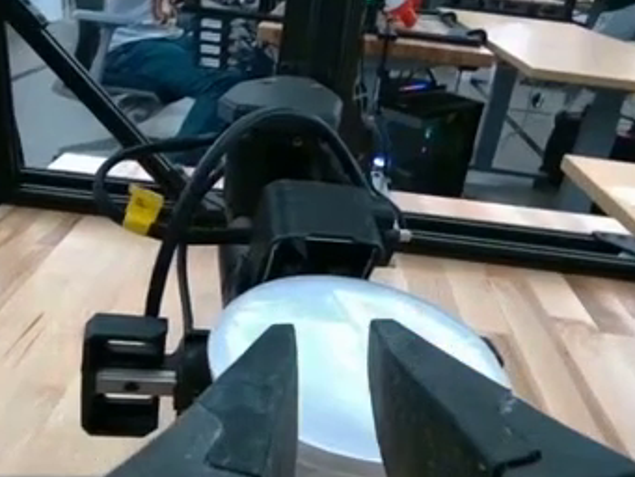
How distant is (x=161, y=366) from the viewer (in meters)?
0.244

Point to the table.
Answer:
(548, 49)

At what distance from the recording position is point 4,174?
2.084ft

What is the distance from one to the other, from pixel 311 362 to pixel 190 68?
2.008 m

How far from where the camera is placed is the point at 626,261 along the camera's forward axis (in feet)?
2.204

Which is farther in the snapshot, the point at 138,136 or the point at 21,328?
the point at 138,136

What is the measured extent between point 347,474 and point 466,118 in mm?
2651

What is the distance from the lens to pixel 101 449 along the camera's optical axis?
362 millimetres

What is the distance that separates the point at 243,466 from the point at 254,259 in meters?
0.197

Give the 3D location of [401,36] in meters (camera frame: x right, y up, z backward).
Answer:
(0.285, 0.698, -2.134)

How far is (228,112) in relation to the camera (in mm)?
302

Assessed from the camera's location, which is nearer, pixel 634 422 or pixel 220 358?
pixel 220 358

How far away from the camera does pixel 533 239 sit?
707mm

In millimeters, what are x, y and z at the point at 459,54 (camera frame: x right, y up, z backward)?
(474, 620, -2099)

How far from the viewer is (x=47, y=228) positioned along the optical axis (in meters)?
0.612

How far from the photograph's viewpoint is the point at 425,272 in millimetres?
631

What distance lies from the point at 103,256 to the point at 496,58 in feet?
5.984

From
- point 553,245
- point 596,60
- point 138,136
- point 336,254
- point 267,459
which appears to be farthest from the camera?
point 596,60
